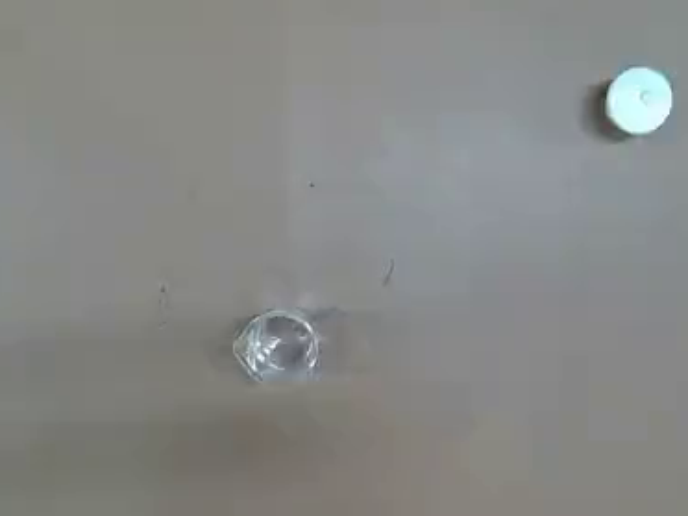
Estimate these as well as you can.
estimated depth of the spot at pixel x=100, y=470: 24.5 in
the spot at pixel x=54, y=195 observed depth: 24.2 in
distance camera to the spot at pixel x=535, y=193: 23.9 in
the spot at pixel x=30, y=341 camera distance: 24.4 in
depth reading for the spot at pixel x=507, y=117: 23.9 in
